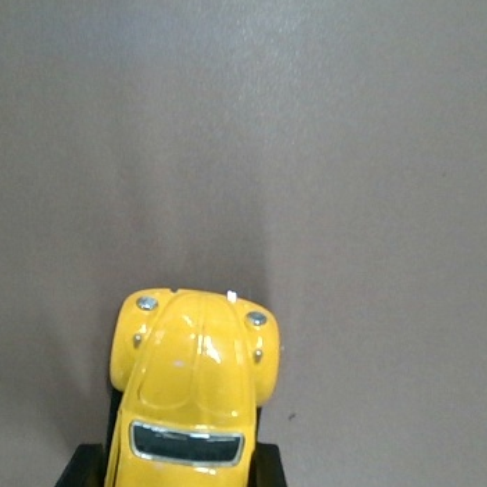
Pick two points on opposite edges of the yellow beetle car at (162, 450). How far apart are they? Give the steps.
Actual size ≈ 3.6 cm
Edge pixels: (110, 445), (250, 461)
Size in pixels = √((250 − 110)² + (461 − 445)²) = 141 px
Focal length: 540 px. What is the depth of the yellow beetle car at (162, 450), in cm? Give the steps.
Depth = focal length × actual size ÷ size in pixels = 540 × 3.6 ÷ 141 = 13.8 cm
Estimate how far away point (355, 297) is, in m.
0.172
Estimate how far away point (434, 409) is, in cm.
17.7
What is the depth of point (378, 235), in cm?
17.1
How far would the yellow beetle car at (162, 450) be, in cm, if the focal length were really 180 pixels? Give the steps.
Depth = focal length × actual size ÷ size in pixels = 180 × 3.6 ÷ 141 = 4.6 cm
